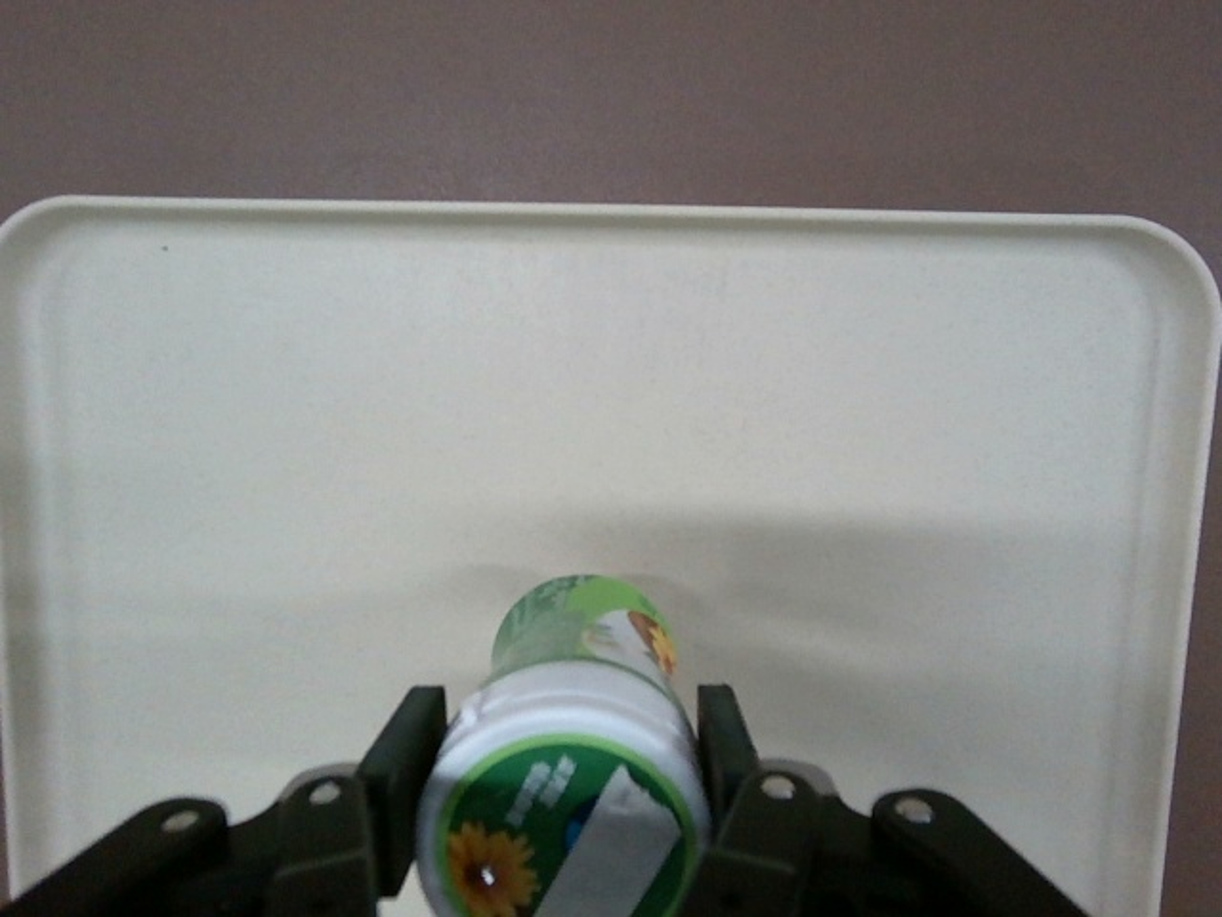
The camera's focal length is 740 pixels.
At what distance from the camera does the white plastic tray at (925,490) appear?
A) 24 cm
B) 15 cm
A
